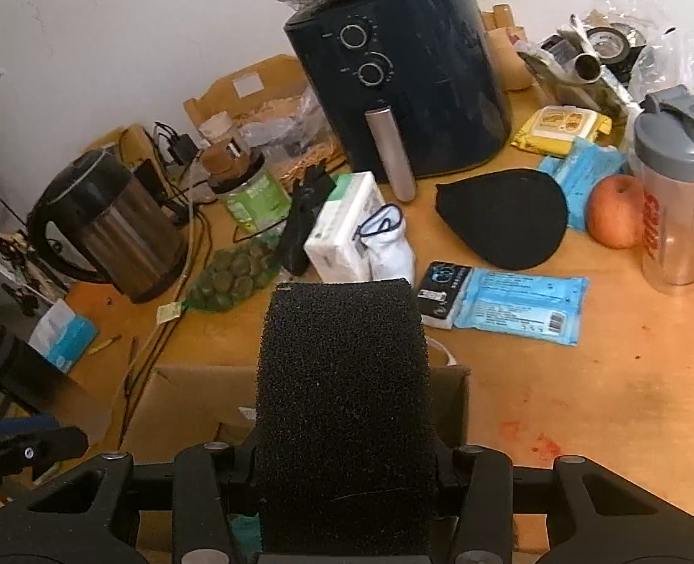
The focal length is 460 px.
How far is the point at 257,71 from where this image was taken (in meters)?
1.011

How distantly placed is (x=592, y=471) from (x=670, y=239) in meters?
0.360

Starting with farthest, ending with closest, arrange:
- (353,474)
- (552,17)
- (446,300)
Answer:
1. (552,17)
2. (446,300)
3. (353,474)

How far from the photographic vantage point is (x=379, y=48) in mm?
514

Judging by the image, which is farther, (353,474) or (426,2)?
(426,2)

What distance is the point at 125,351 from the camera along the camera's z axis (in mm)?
697

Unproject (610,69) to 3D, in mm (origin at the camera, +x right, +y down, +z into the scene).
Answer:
(339, -282, 490)

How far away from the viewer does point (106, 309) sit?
82.5 cm

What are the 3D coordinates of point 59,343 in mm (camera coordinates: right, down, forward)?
(-525, 103, 733)

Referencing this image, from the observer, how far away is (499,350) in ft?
1.423

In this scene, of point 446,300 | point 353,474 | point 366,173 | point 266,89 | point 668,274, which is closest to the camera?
point 353,474

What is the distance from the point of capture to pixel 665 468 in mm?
288

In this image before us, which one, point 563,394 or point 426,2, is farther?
point 426,2

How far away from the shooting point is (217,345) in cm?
60.8

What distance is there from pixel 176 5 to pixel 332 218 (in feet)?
2.674

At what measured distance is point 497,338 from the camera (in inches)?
17.38

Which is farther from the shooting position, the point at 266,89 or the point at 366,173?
the point at 266,89

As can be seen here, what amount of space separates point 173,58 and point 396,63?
787 mm

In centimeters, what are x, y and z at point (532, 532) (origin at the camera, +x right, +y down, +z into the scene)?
(14.1, 18.5, 29.4)

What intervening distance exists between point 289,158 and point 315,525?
0.814 m

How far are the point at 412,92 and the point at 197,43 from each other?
2.368ft

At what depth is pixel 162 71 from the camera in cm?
108.7

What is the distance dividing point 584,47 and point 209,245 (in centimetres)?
67.0
